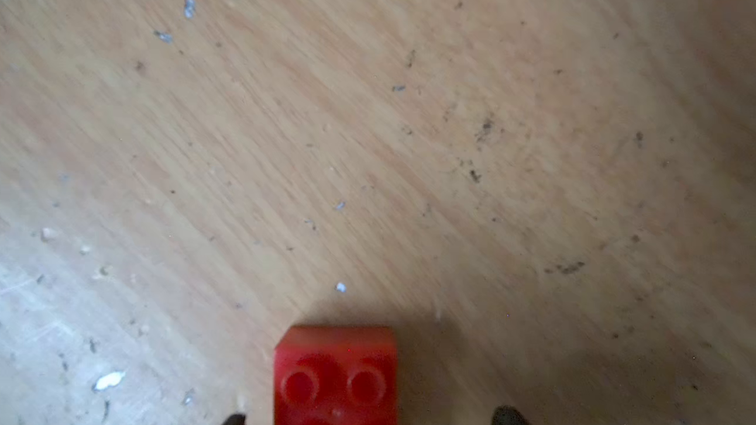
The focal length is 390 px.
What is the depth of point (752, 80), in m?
0.12
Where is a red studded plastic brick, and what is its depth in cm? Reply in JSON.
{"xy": [334, 365], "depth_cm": 9.9}
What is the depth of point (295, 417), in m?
0.10
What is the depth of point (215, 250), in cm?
11.9
